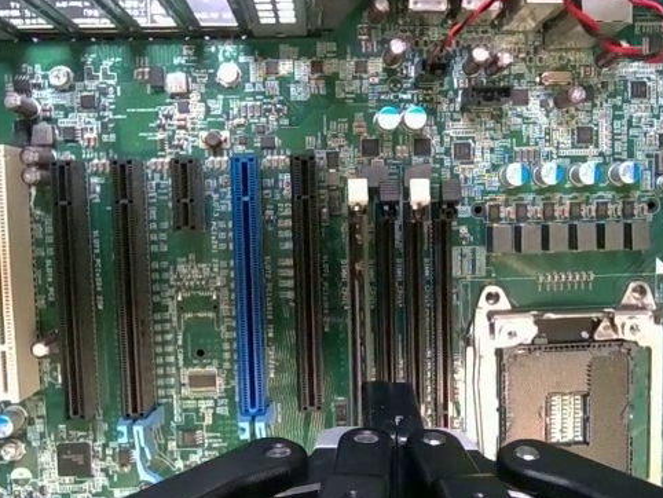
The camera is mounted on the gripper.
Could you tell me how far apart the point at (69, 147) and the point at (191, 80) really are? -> 1.9 inches
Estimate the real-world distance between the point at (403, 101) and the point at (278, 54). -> 1.9 inches
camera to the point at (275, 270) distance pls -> 7.7 inches
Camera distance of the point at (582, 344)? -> 7.8 inches
